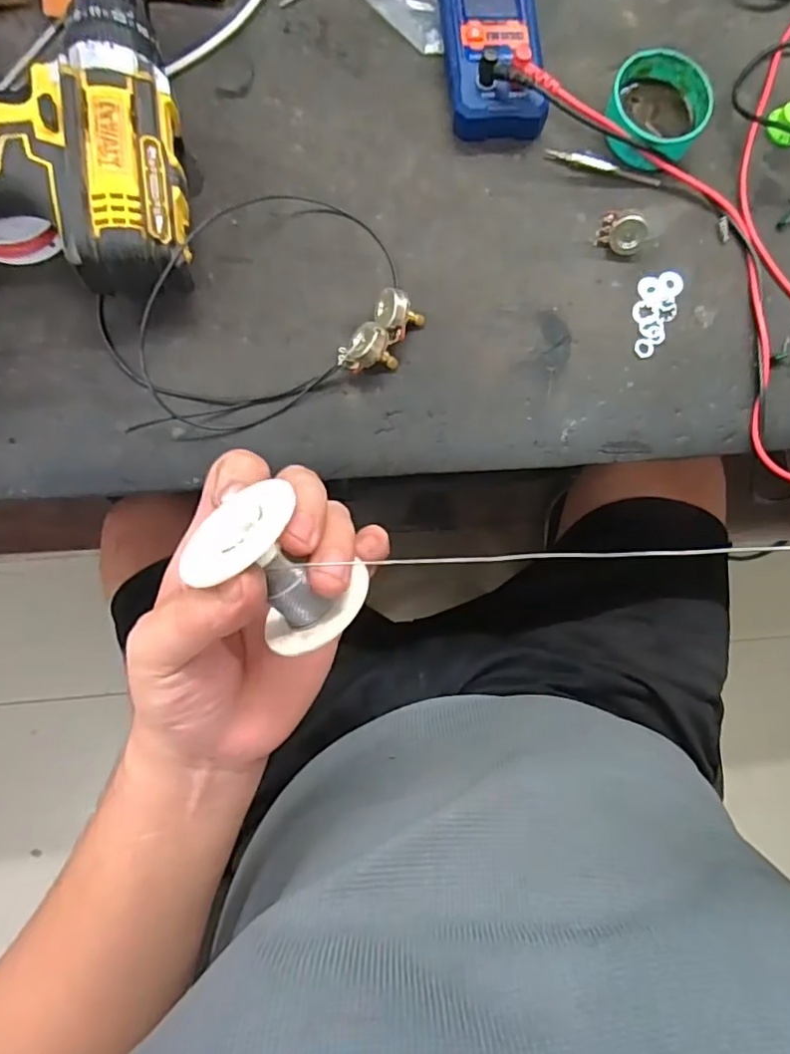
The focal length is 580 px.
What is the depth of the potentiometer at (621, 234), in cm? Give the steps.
Opposite edges: (596, 233), (649, 233)
Real size: about 3.3 cm
Size in pixels = 649 - 596 = 53 px
Distance from the camera = focal length * real size / size in pixels = 580 * 3.3 / 53 = 36.1 cm
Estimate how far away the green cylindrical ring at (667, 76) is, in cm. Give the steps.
Opposite edges: (653, 48), (653, 172)
Real size: about 7.8 cm
Size in pixels = 172 - 48 = 124 px
Distance from the camera = focal length * real size / size in pixels = 580 * 7.8 / 124 = 36.5 cm
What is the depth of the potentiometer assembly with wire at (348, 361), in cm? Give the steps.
Opposite edges: (125, 432), (421, 311)
Real size: about 18.0 cm
Size in pixels = sqrt((421 - 125)^2 + (432 - 311)^2) = 320 px
Distance from the camera = focal length * real size / size in pixels = 580 * 18.0 / 320 = 32.6 cm
